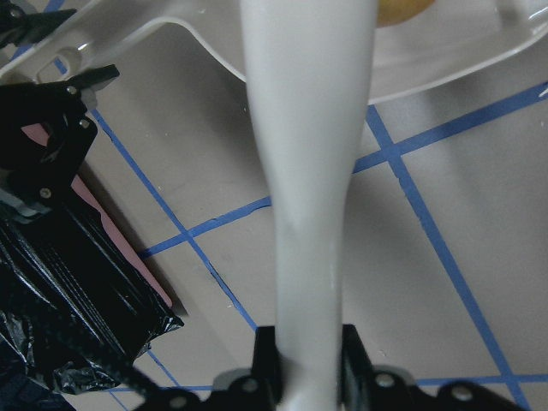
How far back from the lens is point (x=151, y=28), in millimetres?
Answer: 240
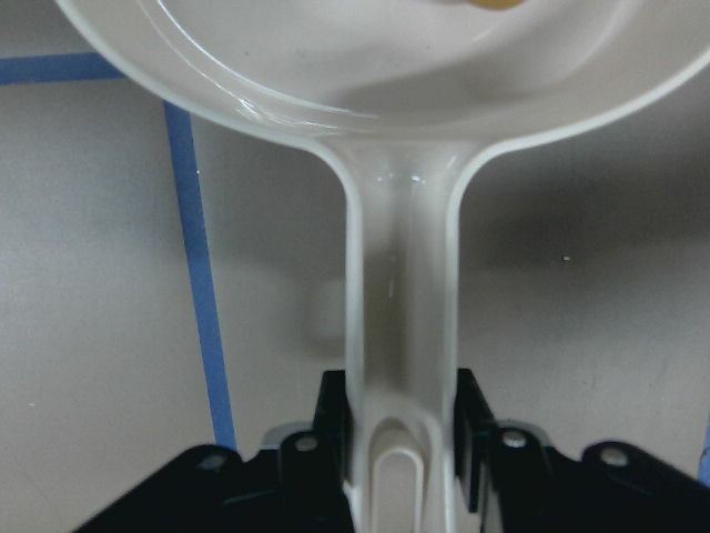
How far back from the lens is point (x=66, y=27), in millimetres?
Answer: 198
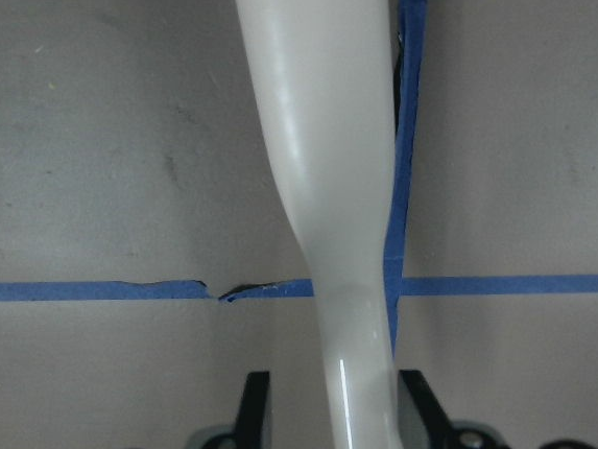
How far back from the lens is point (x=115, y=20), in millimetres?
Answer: 172
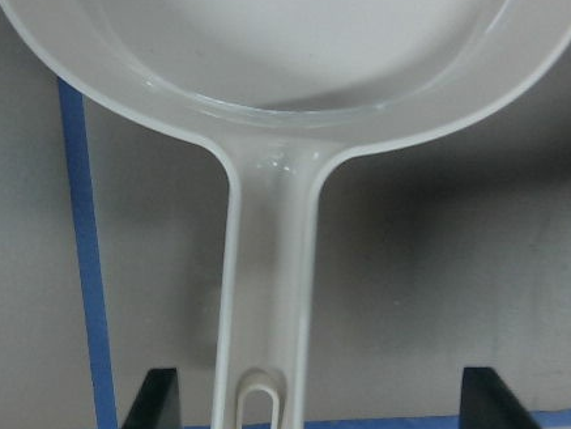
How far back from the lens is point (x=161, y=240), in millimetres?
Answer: 282
